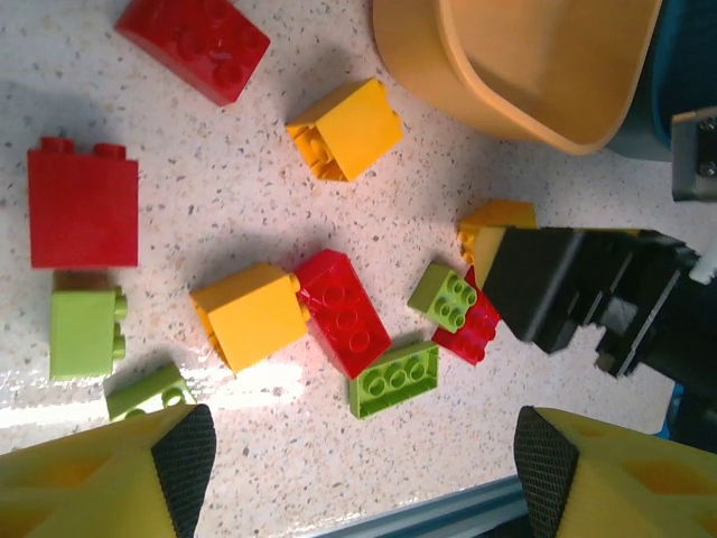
Suppose the lime brick seen at (394, 378) stays put and the yellow block seen at (249, 317) is blown away from it. Would the yellow block seen at (249, 317) drift to the right in the photo?
Answer: no
To give the yellow block seen at (249, 317) more sideways clearance from the lime brick seen at (394, 378), which way should the yellow block seen at (249, 317) be slid in the image, right or left?
Answer: left
Towing the lime brick seen at (394, 378) and the yellow block seen at (249, 317) away from the lens together, is the yellow block seen at (249, 317) the trailing one?
Answer: yes
